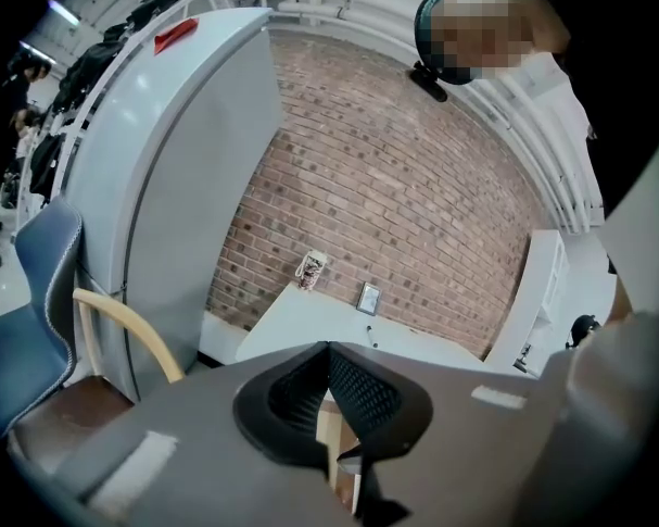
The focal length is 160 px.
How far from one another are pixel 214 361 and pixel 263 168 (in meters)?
1.139

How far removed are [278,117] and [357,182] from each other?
49.8cm

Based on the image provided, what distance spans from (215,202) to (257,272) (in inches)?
15.68

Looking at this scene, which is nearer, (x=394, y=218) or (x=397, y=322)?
(x=394, y=218)

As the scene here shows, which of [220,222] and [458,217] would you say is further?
[458,217]

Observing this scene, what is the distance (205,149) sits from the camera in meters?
0.342

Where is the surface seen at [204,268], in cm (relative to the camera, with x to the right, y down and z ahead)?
(-54.6, 2.4, 61.5)

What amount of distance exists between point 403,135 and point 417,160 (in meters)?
0.170

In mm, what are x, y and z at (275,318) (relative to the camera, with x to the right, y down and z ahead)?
(-144, 148, 413)

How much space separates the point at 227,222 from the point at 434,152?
1.211 m

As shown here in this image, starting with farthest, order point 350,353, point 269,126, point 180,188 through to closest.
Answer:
point 269,126
point 180,188
point 350,353

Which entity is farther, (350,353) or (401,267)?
(401,267)

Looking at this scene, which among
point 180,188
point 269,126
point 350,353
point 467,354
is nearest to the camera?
point 350,353

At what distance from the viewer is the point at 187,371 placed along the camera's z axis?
2.136 ft

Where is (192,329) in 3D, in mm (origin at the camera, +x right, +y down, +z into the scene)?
(-688, 337, 650)

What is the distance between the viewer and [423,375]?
0.063 meters

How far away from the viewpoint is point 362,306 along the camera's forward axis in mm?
813

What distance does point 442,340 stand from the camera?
34.76 inches

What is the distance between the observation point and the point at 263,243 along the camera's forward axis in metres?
0.786

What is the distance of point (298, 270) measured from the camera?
718mm

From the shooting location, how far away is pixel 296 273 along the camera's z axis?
721mm

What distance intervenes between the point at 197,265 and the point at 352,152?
2.955 feet

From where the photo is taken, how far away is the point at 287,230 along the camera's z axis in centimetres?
78.8
